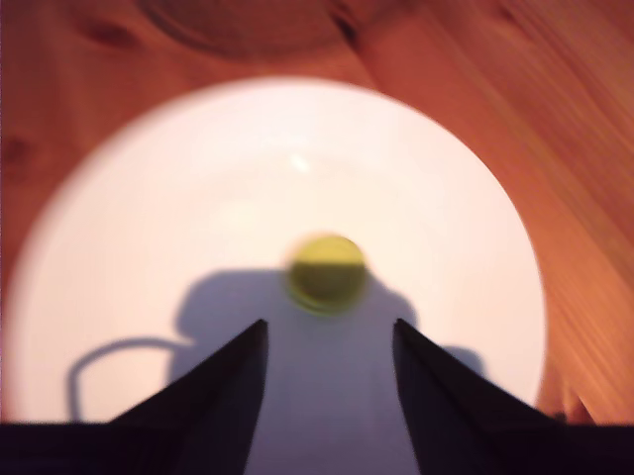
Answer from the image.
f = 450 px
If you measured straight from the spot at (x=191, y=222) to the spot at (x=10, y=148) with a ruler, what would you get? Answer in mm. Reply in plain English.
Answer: The spot at (x=191, y=222) and the spot at (x=10, y=148) sit about 111 millimeters from each other.
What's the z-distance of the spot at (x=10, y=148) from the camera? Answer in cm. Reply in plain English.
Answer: The spot at (x=10, y=148) sits 23.1 centimeters from the camera.
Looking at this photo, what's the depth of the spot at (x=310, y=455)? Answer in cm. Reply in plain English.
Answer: The distance from the camera to the spot at (x=310, y=455) is 16.4 centimeters.
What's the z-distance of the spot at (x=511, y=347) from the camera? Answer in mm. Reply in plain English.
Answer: From where the picture was taken, the spot at (x=511, y=347) is about 173 millimeters away.
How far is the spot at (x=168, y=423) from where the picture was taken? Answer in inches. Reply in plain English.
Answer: The spot at (x=168, y=423) appears at a camera distance of 3.1 inches.
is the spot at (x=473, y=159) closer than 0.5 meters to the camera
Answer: yep
